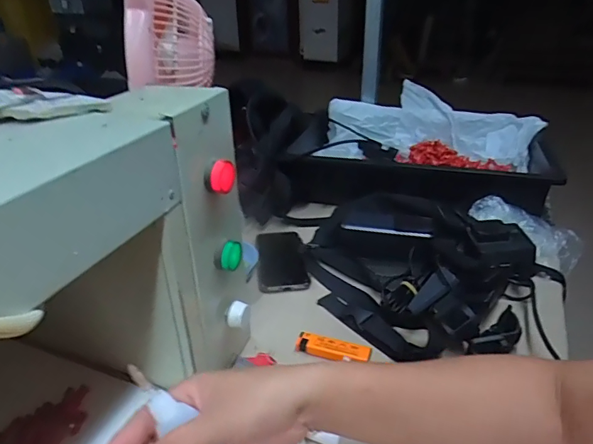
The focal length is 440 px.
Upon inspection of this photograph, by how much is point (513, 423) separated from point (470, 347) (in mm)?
136

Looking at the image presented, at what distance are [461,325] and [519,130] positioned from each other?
0.571 m

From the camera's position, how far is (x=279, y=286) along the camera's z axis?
0.583m

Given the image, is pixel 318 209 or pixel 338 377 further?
pixel 318 209

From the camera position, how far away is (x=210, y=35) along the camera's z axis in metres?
0.777

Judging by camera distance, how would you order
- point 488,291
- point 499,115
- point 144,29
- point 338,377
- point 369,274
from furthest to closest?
point 499,115 > point 144,29 > point 369,274 > point 488,291 > point 338,377

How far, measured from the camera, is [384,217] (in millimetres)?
661

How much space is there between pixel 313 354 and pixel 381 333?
82 millimetres

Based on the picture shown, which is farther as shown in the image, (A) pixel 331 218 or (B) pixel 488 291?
(A) pixel 331 218

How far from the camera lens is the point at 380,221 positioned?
658 millimetres

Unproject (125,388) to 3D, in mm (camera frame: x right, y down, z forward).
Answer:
(-162, 158, 421)

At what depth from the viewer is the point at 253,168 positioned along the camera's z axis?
729 mm

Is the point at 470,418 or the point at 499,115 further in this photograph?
the point at 499,115

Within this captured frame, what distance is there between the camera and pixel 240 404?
0.297 m

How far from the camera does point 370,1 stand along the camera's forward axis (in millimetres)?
947

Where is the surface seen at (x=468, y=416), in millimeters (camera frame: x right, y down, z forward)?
(125, 142, 323)

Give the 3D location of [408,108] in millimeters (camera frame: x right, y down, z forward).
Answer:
(240, -245, 959)

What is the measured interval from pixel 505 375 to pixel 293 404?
0.167 metres

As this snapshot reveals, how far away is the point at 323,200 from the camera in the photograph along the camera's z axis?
2.515ft

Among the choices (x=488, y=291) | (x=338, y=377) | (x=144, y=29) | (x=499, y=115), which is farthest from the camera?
(x=499, y=115)

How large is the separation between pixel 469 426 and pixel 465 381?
0.032 meters

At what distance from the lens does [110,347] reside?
0.439m

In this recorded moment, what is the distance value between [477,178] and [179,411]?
0.540m
